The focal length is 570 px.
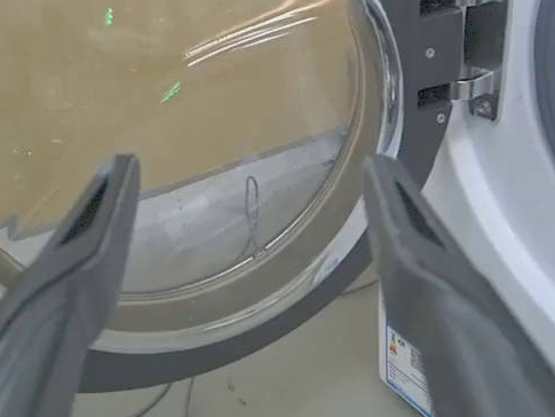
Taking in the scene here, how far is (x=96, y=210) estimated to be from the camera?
0.322 ft

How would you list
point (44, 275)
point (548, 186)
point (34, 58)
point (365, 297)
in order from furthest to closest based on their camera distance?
point (365, 297)
point (548, 186)
point (34, 58)
point (44, 275)

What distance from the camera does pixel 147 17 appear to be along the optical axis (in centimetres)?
30.7

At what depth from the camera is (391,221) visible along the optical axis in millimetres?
95

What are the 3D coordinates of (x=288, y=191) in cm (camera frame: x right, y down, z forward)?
(0.7, -1.1, 36.6)

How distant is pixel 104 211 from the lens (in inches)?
3.80

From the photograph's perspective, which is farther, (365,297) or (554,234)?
(365,297)

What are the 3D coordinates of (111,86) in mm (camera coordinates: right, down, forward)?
(-97, -71, 316)

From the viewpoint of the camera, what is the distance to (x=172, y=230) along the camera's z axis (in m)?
0.352

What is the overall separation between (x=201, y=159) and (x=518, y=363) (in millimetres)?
287

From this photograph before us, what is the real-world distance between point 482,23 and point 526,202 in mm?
152

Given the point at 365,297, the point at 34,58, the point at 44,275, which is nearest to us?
the point at 44,275

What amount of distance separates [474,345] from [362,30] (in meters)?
0.300

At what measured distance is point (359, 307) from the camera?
88.0 centimetres

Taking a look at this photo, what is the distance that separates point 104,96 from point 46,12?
57mm

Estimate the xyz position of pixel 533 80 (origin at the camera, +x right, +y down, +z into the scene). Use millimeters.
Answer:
(193, -97, 425)

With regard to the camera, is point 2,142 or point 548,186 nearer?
point 2,142

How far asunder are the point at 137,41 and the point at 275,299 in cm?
18.2

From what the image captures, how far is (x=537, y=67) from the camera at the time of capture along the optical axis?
0.416 m

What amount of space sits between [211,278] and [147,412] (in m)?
0.444

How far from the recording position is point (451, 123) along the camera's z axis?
1.589 ft

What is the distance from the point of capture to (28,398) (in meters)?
0.069
